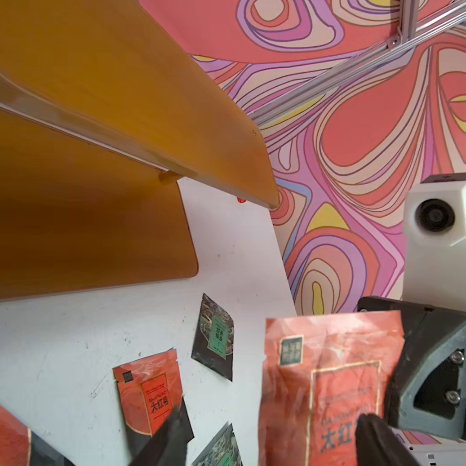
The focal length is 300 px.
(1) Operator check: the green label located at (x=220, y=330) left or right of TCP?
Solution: Left.
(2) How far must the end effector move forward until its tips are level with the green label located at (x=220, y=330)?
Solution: 26.5 cm.
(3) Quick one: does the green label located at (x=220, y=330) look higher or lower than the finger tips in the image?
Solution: Higher.
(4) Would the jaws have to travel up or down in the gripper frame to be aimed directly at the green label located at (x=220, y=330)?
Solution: Down.
